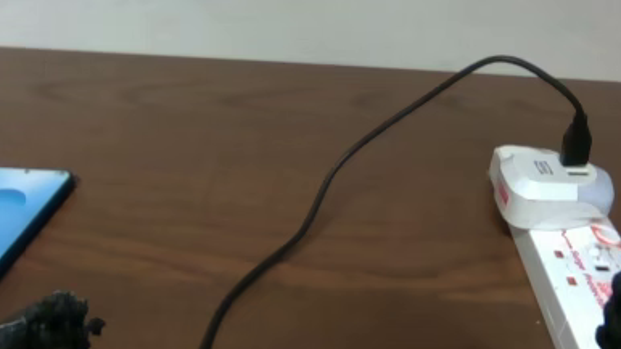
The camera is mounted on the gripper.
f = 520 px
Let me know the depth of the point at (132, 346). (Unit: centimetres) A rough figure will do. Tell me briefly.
The point at (132, 346) appears at a camera distance of 29 cm.
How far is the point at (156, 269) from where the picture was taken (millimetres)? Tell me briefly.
The point at (156, 269) is at a depth of 337 mm.
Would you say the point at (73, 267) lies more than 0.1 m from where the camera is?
Yep.
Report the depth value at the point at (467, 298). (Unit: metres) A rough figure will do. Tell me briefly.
From where the picture was taken, the point at (467, 298) is about 0.32 m away.
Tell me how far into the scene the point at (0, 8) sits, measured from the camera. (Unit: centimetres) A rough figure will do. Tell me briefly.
The estimated depth of the point at (0, 8) from the camera is 61 cm.
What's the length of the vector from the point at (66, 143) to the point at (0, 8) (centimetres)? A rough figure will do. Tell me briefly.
The real-world distance between the point at (66, 143) and the point at (0, 8) is approximately 27 cm.
